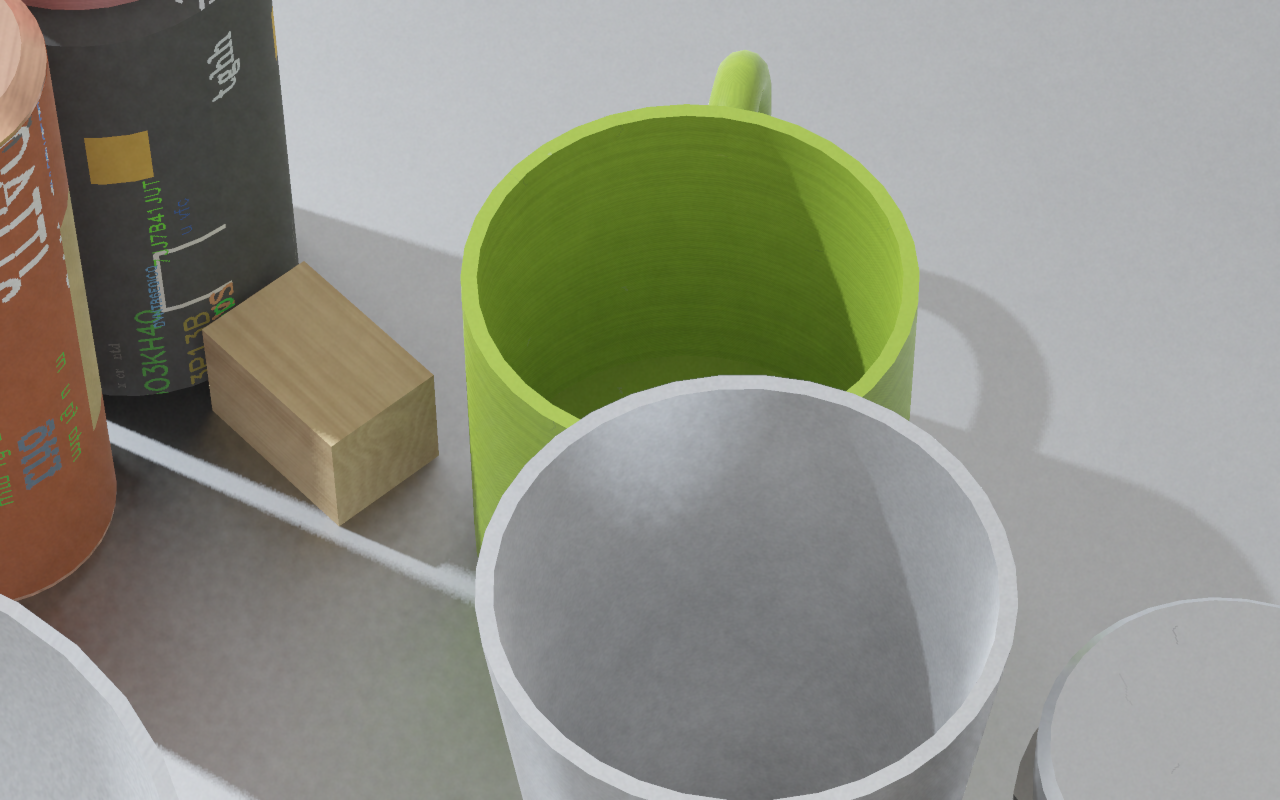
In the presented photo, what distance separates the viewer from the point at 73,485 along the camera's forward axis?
32.92 inches

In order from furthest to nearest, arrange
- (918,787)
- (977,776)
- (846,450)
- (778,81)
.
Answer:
(778,81) → (977,776) → (846,450) → (918,787)

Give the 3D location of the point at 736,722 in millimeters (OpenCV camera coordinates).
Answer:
(18, 59, 802)

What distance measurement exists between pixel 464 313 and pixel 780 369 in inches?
4.04

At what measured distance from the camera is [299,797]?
0.826 m

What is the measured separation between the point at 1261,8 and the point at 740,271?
15.8 centimetres

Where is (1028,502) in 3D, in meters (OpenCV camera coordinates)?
(0.078, 0.020, 0.869)

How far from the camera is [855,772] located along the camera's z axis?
0.798m

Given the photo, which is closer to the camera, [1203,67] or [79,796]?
[79,796]

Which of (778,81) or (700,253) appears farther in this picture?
(778,81)

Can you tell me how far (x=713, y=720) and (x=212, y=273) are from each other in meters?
0.141

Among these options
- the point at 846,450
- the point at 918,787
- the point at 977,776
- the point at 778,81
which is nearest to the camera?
the point at 918,787

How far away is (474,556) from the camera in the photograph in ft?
2.824

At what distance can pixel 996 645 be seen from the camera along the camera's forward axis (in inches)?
27.85

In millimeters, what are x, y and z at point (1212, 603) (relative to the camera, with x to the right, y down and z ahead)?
(94, 34, 716)

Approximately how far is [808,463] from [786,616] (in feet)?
0.132

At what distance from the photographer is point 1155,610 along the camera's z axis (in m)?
0.715

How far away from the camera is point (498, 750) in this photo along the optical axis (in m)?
0.832

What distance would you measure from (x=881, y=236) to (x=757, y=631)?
0.279 feet

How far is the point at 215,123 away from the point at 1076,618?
0.634 feet

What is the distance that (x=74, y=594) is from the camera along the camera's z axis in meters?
0.855

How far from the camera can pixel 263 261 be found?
0.870 metres

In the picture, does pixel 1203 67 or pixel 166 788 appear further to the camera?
pixel 1203 67
